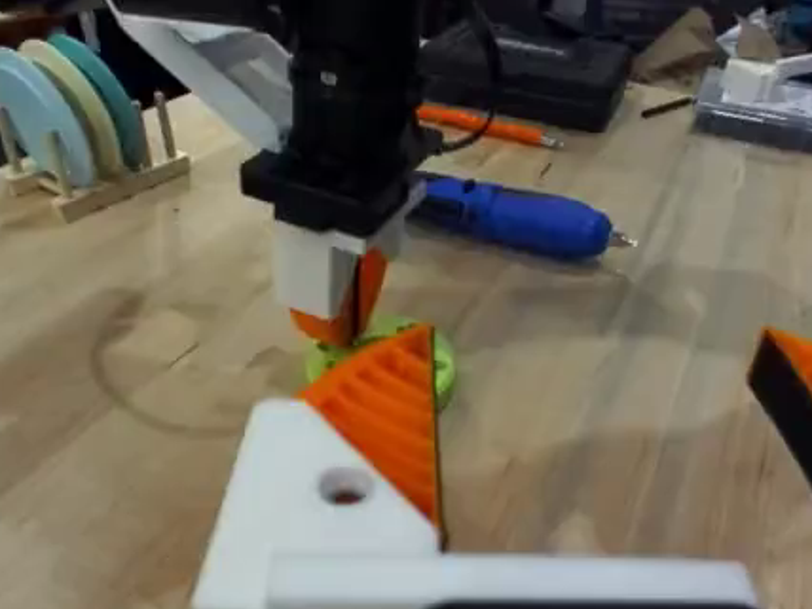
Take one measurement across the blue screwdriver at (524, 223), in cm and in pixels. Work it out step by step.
Real size: about 4.6 cm
Edge pixels: (519, 249), (531, 191)
Size in pixels = sqrt((531 - 519)^2 + (249 - 191)^2) = 59 px
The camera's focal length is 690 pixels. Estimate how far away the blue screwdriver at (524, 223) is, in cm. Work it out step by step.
Distance from the camera = focal length * real size / size in pixels = 690 * 4.6 / 59 = 53.8 cm
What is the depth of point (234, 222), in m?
0.565
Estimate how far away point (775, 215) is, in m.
0.641
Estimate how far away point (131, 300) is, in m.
0.473
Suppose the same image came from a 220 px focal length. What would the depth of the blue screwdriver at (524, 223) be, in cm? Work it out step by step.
Distance from the camera = focal length * real size / size in pixels = 220 * 4.6 / 59 = 17.2 cm
